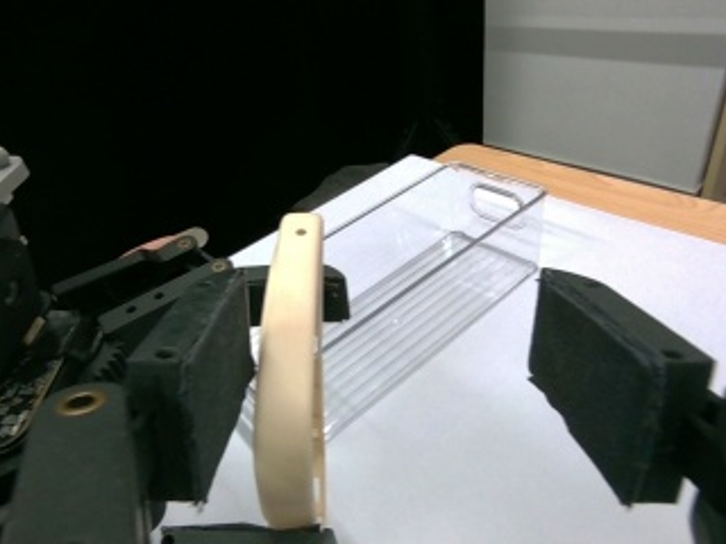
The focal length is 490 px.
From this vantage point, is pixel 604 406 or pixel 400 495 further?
pixel 400 495

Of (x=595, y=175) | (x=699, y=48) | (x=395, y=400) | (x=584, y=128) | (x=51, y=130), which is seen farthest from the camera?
(x=584, y=128)

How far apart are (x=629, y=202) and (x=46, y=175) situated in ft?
3.294

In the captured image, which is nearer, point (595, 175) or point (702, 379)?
point (702, 379)

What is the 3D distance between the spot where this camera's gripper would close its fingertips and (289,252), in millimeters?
28

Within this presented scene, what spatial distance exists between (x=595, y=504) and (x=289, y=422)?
232 millimetres

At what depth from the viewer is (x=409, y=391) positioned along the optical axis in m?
0.339

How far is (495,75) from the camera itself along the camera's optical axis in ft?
5.527

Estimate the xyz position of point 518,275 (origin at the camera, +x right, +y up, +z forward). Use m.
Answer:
(0.128, -0.003, 0.411)

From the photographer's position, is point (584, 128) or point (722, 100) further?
point (584, 128)

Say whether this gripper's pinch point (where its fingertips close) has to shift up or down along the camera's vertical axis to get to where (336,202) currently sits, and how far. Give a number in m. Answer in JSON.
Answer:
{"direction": "up", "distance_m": 0.086}

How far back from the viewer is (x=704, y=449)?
0.219 feet

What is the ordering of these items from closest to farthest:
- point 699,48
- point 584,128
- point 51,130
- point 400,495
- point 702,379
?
1. point 702,379
2. point 400,495
3. point 51,130
4. point 699,48
5. point 584,128

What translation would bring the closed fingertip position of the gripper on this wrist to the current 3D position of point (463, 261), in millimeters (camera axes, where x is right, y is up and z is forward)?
(64, 13, 232)

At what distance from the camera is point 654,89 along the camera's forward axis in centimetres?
133.8

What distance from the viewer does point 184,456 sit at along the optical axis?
0.240 feet

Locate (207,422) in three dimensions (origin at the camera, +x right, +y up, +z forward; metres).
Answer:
(-0.025, -0.024, 0.077)

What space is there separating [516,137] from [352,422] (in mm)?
1620

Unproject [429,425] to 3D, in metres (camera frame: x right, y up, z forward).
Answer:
(0.042, -0.097, 0.315)

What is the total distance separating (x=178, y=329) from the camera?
0.255 ft

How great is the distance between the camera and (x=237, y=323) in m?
0.093

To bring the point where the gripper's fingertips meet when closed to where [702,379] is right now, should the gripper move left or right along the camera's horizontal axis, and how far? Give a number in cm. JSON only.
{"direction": "right", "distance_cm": 4.1}

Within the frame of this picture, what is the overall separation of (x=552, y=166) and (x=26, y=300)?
0.564 m

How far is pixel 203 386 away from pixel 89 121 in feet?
3.536

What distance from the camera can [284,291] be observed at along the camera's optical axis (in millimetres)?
112

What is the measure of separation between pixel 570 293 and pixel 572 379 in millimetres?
16

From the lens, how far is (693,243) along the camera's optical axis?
408mm
